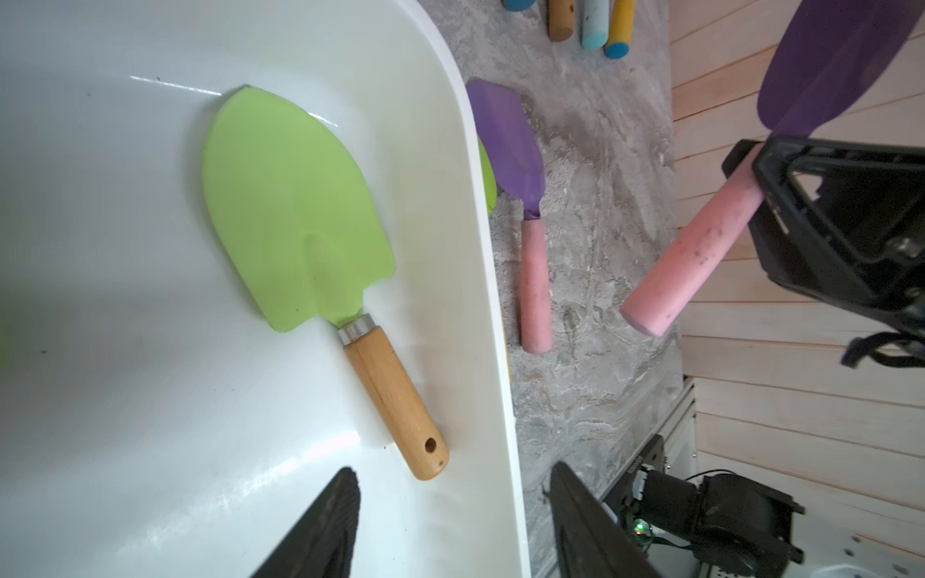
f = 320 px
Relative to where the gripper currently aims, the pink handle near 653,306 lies 3.9 inches to the right and 0.4 inches up.
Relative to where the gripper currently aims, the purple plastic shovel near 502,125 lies 1.4 inches to the right and 3.3 inches up.
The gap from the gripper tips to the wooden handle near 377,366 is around 3.0 inches.
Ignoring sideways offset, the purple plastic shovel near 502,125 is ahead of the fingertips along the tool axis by 7.8 inches.
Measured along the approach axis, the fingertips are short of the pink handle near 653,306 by 3.1 inches.
